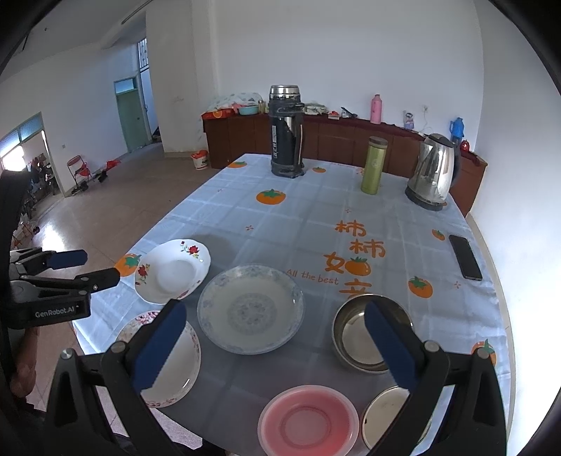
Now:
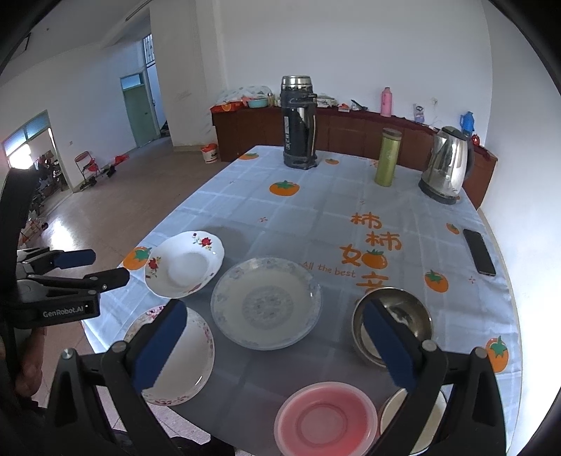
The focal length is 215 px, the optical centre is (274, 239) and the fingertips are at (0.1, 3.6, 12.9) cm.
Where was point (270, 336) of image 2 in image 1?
[254, 341]
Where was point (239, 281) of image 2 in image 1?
[225, 288]
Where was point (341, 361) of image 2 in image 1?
[323, 365]
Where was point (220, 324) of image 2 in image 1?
[206, 329]
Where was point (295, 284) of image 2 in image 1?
[278, 291]
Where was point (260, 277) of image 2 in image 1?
[245, 284]
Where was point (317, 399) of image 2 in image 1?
[299, 401]
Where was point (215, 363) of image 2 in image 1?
[202, 367]
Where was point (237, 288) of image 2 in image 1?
[223, 295]
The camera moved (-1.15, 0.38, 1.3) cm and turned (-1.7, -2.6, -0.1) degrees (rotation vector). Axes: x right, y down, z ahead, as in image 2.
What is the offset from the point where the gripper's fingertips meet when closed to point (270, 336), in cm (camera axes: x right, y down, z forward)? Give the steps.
Match in image 1: (254, 341)
Lens distortion: small
Without the rotation = (254, 341) rotated by (1.7, 2.6, 0.1) degrees = (264, 333)
Disparity in x = 264 - 270 = -6 px, too small to triangulate
Estimated depth ≈ 30.0 cm
Right of the camera ≈ -0.5 cm
Down from the camera ≈ 14.5 cm
From the fingertips = (right, down, depth) - fingertips = (-0.5, 14.5, 30.0) - (0.1, 3.6, 12.9) = (-0.6, 10.9, 17.1) cm
Is that point where the fingertips would close? no
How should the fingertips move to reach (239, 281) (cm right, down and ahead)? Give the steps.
Match in image 1: (225, 288)
Lens distortion: small
Without the rotation = (225, 288) rotated by (1.7, 2.6, 0.1) degrees = (235, 281)
Disparity in x = 235 - 239 = -4 px, too small to triangulate
Estimated depth ≈ 37.6 cm
Right of the camera = (x - centre x) × depth / focal length = (239 - 274) × 37.6 / 215 = -6.1 cm
Down from the camera = (y - centre y) × depth / focal length = (281 - 239) × 37.6 / 215 = 7.3 cm
From the fingertips = (right, down, depth) - fingertips = (-6.1, 7.3, 37.6) - (0.1, 3.6, 12.9) = (-6.2, 3.7, 24.7) cm
Is that point where the fingertips would close? no
